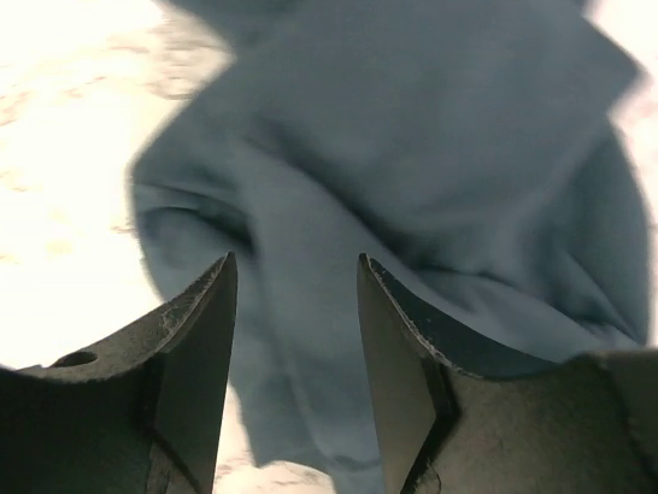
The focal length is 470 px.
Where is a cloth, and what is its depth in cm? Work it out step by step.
Pixel: (406, 113)
Edges: (137, 219), (621, 145)
Size in the image = √((621 − 137)² + (219 − 145)²) = 490 px
Physical size ≈ 21.3 cm
Depth = focal length × physical size / size in the image = 470 × 21.3 / 490 = 20.4 cm
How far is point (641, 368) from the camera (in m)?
0.033
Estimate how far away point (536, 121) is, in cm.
18.5
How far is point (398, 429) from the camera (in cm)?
9.1
